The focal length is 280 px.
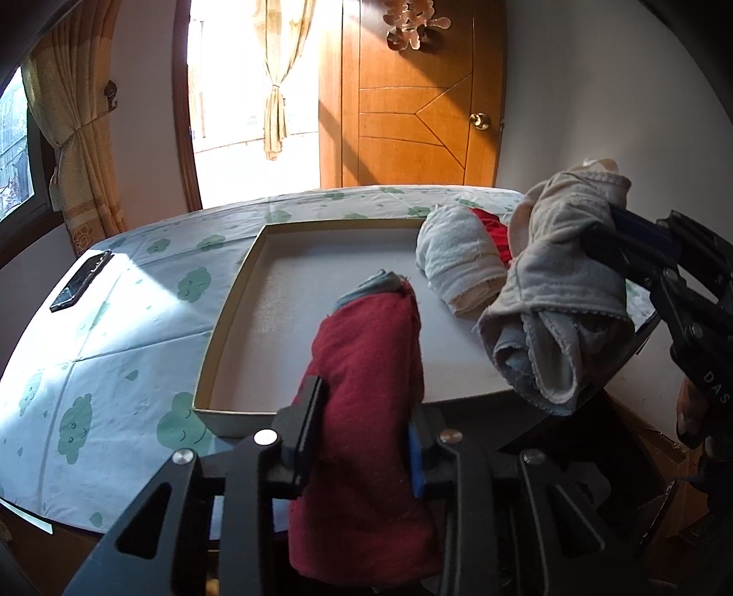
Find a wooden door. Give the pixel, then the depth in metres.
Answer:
[412, 113], 0.875 metres

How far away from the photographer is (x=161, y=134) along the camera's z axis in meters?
0.646

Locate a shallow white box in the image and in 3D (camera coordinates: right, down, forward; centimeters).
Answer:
(243,277), at (-10.5, -3.3, 23.7)

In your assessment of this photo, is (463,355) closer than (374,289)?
No

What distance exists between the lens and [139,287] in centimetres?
26.3

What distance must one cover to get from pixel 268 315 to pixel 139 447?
0.148m

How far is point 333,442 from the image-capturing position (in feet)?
0.281

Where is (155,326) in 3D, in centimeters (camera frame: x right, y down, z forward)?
(-19.1, 1.2, 21.2)

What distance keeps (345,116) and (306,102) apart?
181.1 cm

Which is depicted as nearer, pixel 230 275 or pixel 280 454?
pixel 280 454

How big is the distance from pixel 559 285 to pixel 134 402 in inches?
10.44

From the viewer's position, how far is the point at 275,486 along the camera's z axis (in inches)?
2.47

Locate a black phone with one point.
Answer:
(82,278)

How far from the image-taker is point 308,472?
0.241 feet

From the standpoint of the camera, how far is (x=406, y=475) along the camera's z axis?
77mm

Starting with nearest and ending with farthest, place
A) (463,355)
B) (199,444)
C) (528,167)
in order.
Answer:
(199,444), (463,355), (528,167)

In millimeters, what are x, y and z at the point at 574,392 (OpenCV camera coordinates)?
(84, 31, 83)

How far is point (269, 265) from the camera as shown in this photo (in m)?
0.287

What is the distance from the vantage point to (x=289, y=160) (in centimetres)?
257.5

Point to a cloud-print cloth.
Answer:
(113, 321)

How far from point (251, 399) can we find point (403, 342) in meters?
0.107
